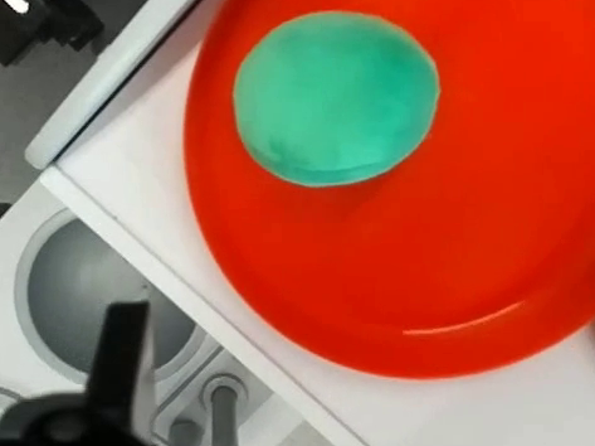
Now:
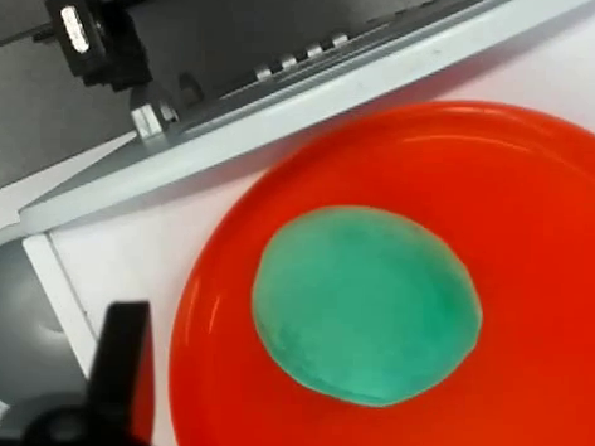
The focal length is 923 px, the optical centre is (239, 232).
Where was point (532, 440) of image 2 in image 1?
[535, 164]
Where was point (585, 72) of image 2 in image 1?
out of view
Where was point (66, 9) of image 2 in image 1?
out of view
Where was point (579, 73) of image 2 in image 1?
out of view
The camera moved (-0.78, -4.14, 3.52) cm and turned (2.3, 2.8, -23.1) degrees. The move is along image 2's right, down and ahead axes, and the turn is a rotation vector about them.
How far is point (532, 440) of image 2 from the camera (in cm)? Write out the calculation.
In image 1: (535, 164)
Lens distortion: small
Corrected for the turn = (535, 164) rotated by (-2.3, -2.8, 23.1) degrees = (483, 312)
Shift in y = 312 - 440 = -128 px
Pixels from centre = 312 - 232 = 80 px
Depth = (focal length × move down - pixels from centre × move ahead) / shift = (923 × (-4.14) - 80 × 3.52) / (-128) = (-3821.22 - 281.6) / (-128) = -4102.82 / (-128) = 32.1 cm
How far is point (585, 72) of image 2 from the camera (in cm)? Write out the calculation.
In image 1: out of view, so can't triangulate
Depth by eye ≈ 30.5 cm
